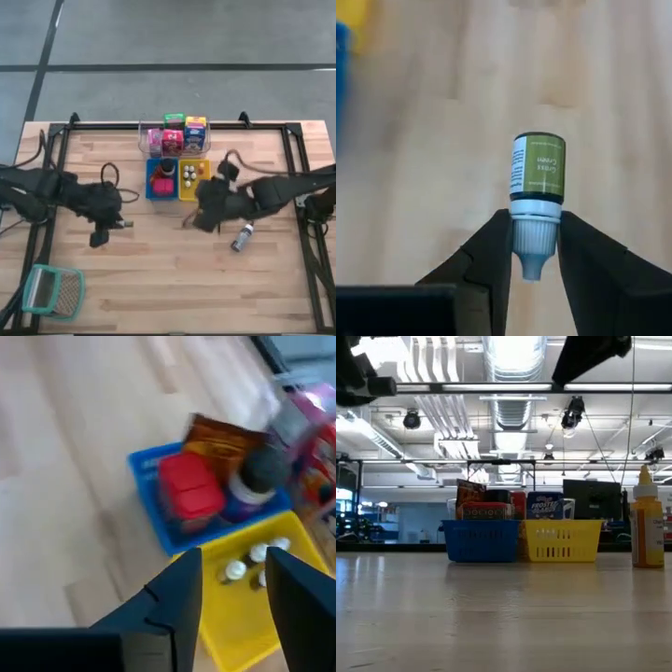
* **the dark jar at x=261, y=468 distance from fingertips (cm):** 19
* **gripper approach offset of the red packet at x=190, y=491 (cm):** 18
* **the red packet at x=190, y=491 left/right from fingers (cm; positive means right):** -3
